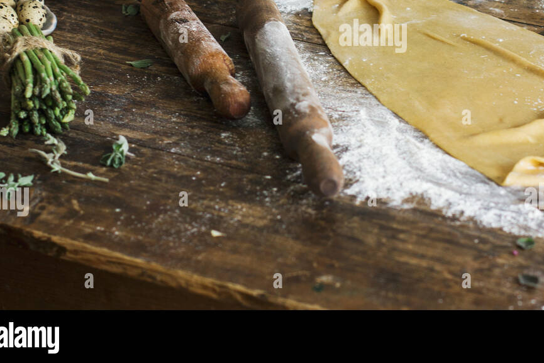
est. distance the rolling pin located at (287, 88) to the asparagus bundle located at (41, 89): 8.6 inches
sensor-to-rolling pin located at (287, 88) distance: 41.6 inches
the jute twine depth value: 40.9 inches
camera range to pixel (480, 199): 38.3 inches
